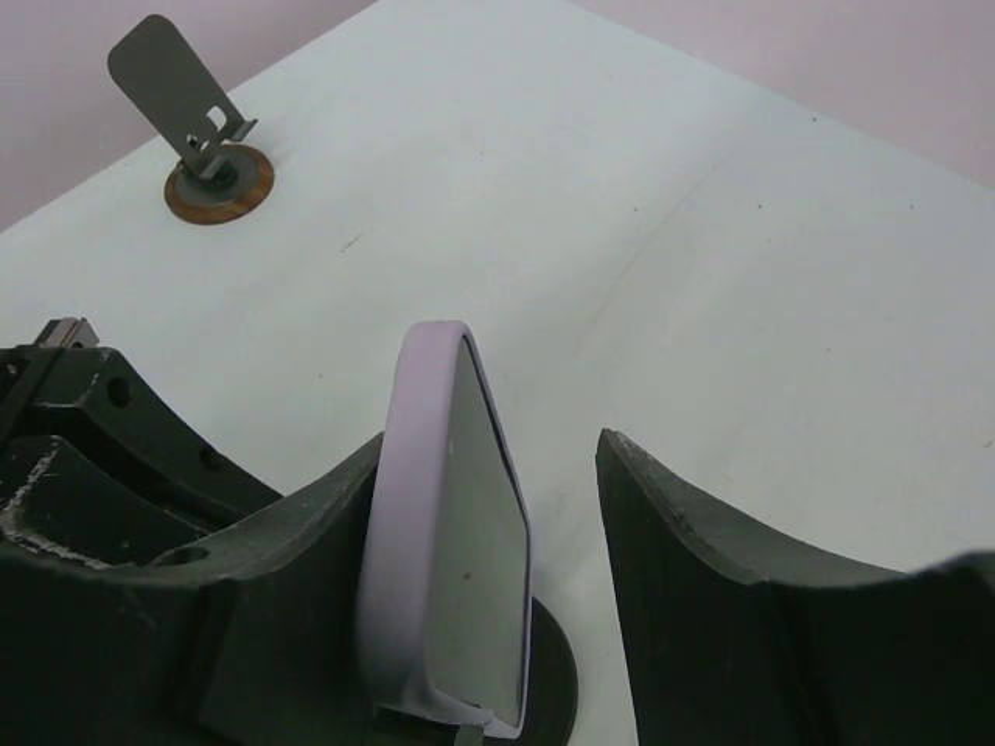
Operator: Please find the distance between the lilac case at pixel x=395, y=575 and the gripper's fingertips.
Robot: Estimated at 5.9 cm.
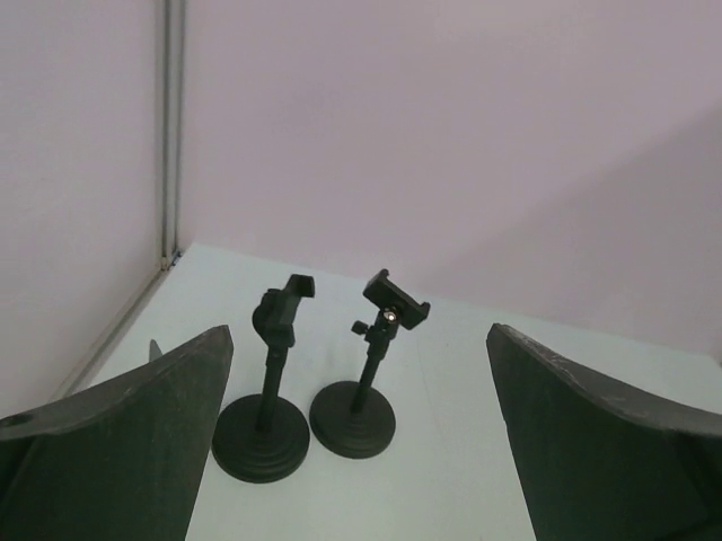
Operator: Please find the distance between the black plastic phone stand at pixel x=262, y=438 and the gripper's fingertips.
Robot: Estimated at 40.4 cm.
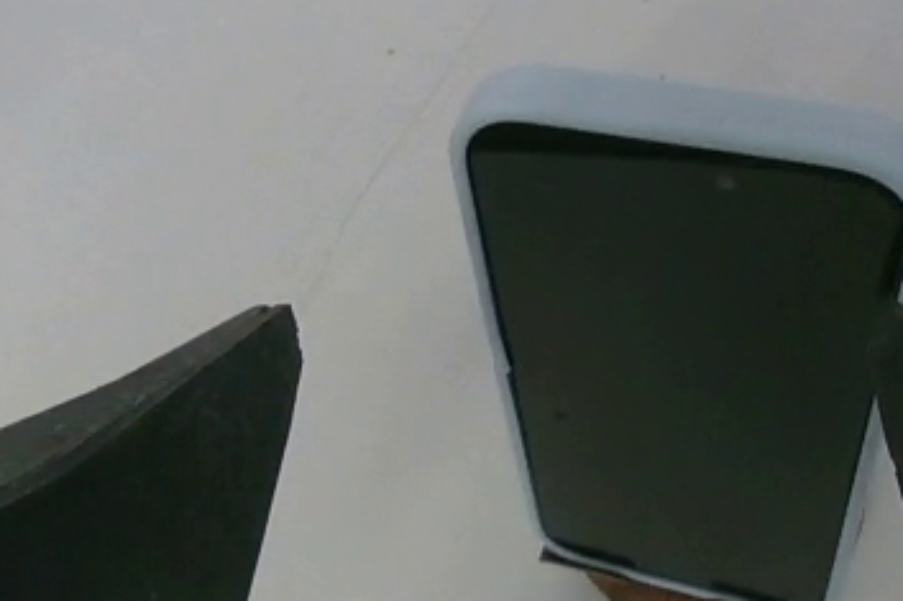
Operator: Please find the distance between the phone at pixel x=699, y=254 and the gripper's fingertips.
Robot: Estimated at 2.6 cm.
